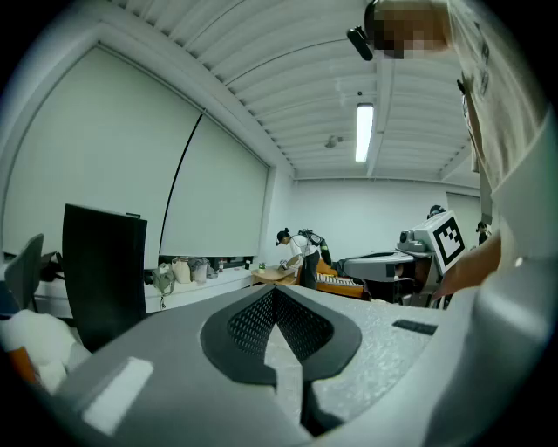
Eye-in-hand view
quick q: the surface at [234, 146] under 100 centimeters from the cam? (yes/no)
No
Compare the surface at [350, 147] with the surface at [374, 230]: which one is closer to the camera? Tell me briefly.
Looks like the surface at [350, 147].
Please tell me the depth of the surface at [261, 134] as seen from the camera. Use cm. Tell me briefly.
218 centimeters.
For this photo, is the surface at [354, 164] or the surface at [259, 114] closer to the camera? Tell me briefly.
The surface at [259, 114].
Does the surface at [296, 194] lie beyond 200 centimeters of the camera? (yes/no)
Yes
